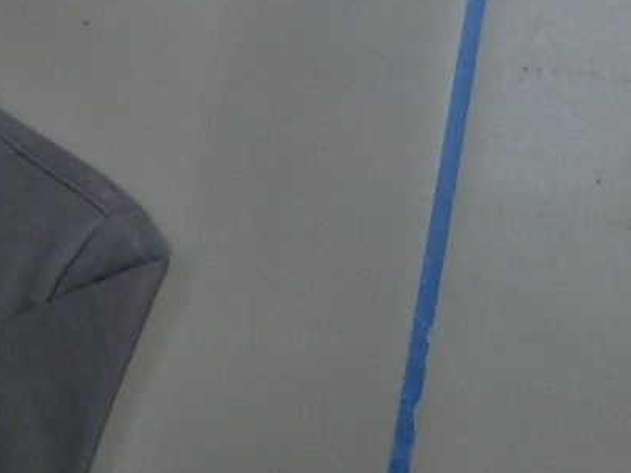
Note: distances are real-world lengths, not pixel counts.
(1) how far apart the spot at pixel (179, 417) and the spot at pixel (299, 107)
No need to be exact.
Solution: approximately 174 millimeters
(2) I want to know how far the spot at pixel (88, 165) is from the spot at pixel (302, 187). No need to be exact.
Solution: approximately 118 millimeters
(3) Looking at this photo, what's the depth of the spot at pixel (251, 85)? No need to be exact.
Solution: approximately 403 millimeters
